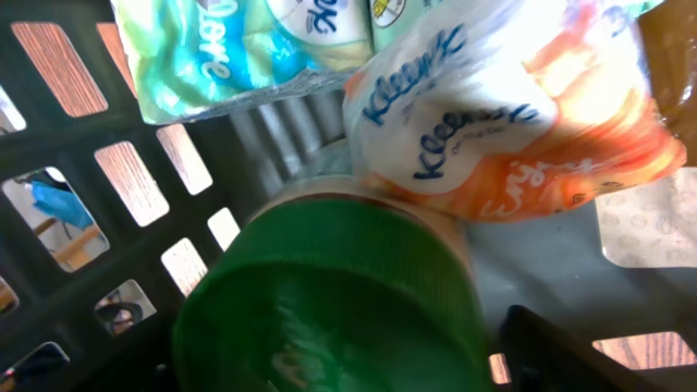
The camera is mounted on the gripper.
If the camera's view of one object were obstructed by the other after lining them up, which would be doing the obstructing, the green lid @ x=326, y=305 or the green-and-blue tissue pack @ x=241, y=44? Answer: The green lid.
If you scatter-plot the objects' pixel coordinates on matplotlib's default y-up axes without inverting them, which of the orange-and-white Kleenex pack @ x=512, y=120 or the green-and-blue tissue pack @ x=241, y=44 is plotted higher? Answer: The orange-and-white Kleenex pack.
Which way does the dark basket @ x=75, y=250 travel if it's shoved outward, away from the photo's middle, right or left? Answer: Left.
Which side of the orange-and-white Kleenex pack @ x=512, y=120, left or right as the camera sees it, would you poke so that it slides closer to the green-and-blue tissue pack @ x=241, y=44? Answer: Right.
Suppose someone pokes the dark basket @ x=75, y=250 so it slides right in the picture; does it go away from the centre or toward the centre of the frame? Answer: Toward the centre.
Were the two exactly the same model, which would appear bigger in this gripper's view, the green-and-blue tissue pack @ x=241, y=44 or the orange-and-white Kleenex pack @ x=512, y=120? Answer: The orange-and-white Kleenex pack.
